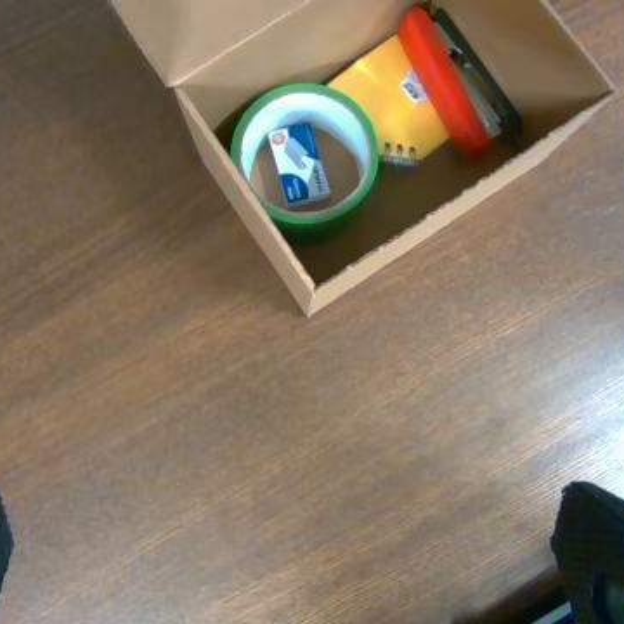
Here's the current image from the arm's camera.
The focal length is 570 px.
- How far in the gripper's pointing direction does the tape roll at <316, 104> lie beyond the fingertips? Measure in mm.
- 307 mm
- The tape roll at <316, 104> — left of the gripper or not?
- No
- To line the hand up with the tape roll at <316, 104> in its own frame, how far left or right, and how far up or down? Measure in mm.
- Right 17 mm / up 34 mm
